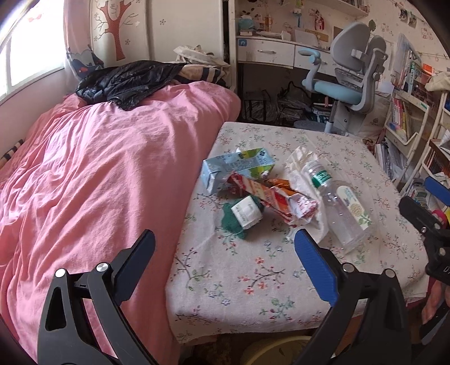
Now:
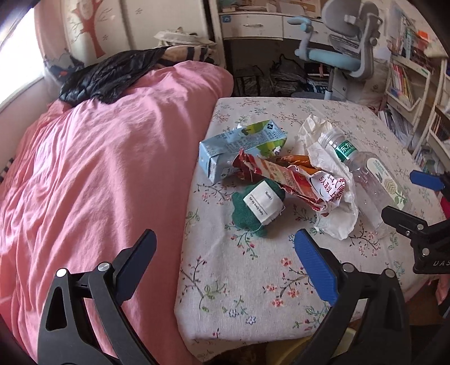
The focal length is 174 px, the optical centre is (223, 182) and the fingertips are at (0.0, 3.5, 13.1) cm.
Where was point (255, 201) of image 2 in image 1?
[240, 210]
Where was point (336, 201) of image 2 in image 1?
[307, 219]
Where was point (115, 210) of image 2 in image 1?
[129, 202]
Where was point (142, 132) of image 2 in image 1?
[157, 144]
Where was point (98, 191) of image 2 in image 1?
[116, 186]
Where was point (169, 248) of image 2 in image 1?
[169, 239]
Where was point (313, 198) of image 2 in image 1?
[286, 213]
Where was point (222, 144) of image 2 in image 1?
[221, 163]
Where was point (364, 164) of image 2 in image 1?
[334, 191]
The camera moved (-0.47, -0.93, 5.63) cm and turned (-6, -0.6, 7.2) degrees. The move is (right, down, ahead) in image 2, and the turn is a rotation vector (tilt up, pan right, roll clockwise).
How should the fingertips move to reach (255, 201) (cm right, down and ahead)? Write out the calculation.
Match in image 1: (240, 210)
Lens distortion: small
Corrected for the turn = (240, 210) rotated by (6, 0.6, -7.2) degrees = (244, 189)
Shift in y = 189 - 201 = -12 px
Pixels from centre = 189 - 182 = 7 px
Depth = (focal length · move down - pixels from centre · move ahead) / shift = (174 · (-0.93) - 7 · 5.63) / (-12) = (-161.82 - 39.41) / (-12) = -201.23 / (-12) = 16.8 cm
Right of the camera = (x - centre x) · depth / focal length = (255 - 223) · 16.8 / 174 = 3.1 cm
Down from the camera = (y - centre y) · depth / focal length = (201 - 182) · 16.8 / 174 = 1.8 cm
Offset = (right, down, depth) - fingertips = (3.1, 1.8, 16.8) - (0.0, 3.5, 13.1) = (3.1, -1.7, 3.7) cm
Between the fingers? no
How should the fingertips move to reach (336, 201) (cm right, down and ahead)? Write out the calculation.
Match in image 1: (307, 219)
Lens distortion: too large to triangulate
Depth by eye ≈ 17.0 cm
Right of the camera ≈ 13.0 cm
Down from the camera ≈ 2.2 cm
Offset = (right, down, depth) - fingertips = (13.0, 2.2, 17.0) - (0.0, 3.5, 13.1) = (13.0, -1.3, 3.9) cm
Between the fingers? no
